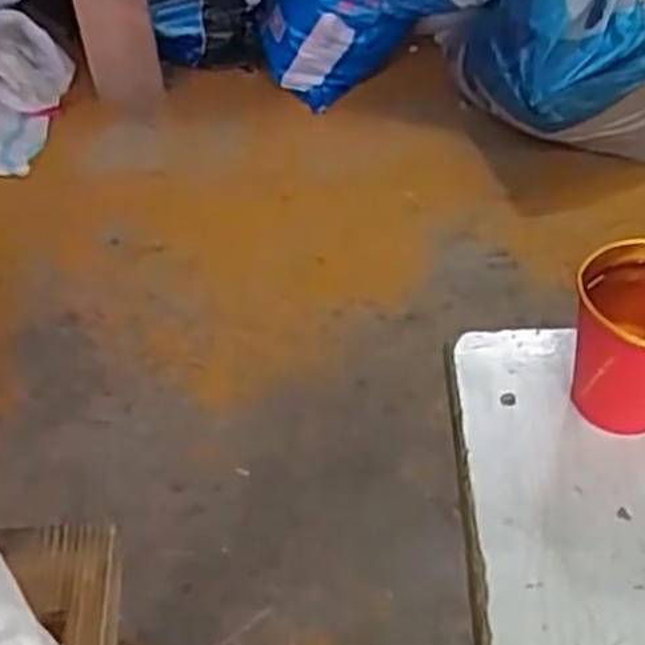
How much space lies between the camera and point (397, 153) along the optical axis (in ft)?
5.80

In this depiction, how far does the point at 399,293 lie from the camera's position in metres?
1.60

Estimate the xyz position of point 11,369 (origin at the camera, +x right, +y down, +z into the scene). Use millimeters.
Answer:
(-513, 81, 1544)

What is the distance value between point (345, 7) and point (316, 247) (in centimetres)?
48.7

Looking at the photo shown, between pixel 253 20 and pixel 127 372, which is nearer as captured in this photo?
pixel 127 372

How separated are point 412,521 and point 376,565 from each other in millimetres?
84

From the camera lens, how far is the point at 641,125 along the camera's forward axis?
1.65 meters

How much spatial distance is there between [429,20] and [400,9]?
0.312 ft

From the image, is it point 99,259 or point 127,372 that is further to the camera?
point 99,259

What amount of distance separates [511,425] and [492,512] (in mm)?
54

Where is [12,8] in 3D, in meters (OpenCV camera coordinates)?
(-0.684, -0.691, 2.110)

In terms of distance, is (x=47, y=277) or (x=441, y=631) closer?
(x=441, y=631)

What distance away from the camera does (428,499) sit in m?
1.32

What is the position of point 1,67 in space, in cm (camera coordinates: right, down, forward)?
(-64.9, -51.5, 193.0)

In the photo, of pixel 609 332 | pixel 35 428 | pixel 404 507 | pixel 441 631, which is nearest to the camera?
pixel 609 332

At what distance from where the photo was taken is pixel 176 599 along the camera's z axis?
1.21 meters

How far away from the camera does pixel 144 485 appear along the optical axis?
52.85 inches

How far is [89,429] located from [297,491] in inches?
13.15

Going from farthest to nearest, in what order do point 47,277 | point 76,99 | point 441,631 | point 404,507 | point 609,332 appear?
point 76,99, point 47,277, point 404,507, point 441,631, point 609,332

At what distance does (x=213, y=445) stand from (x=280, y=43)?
2.948ft

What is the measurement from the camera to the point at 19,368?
1541 mm

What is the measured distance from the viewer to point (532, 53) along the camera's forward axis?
1607mm

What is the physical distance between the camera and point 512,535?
452 mm
